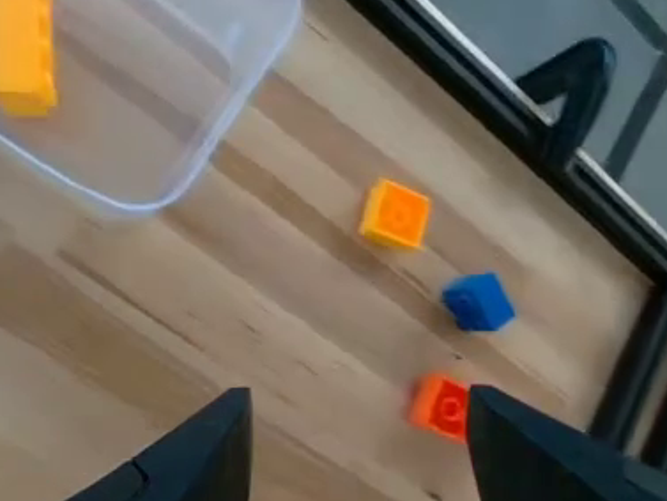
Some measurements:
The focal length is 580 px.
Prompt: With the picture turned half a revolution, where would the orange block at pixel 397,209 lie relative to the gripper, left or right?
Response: Left

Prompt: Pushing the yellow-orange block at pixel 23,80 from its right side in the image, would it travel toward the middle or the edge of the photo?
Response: The edge

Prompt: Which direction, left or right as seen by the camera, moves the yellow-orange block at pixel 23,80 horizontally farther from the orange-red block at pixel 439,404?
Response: Left

